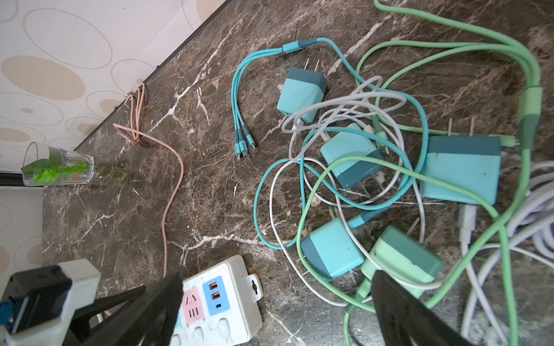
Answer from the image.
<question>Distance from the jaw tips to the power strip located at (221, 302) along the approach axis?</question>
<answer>7.0cm</answer>
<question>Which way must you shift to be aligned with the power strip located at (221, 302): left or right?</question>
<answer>left</answer>
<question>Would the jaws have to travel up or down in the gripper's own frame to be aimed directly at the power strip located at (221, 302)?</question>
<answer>down</answer>
